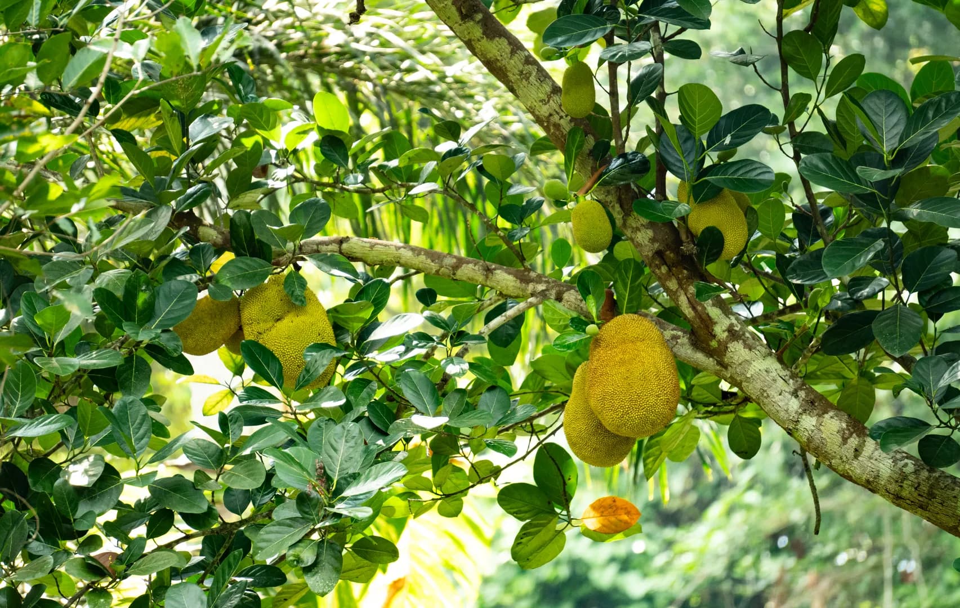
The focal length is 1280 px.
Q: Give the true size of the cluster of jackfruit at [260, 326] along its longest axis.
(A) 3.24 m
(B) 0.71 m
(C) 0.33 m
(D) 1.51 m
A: (C) 0.33 m
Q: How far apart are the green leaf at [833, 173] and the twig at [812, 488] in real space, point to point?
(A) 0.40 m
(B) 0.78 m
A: (B) 0.78 m
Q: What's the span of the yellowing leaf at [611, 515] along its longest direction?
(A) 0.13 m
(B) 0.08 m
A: (A) 0.13 m
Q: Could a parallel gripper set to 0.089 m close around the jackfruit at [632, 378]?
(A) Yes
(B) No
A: (B) No
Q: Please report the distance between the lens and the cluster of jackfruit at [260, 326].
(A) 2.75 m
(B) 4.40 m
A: (A) 2.75 m
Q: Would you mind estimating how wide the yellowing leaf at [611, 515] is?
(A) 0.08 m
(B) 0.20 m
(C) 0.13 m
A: (A) 0.08 m
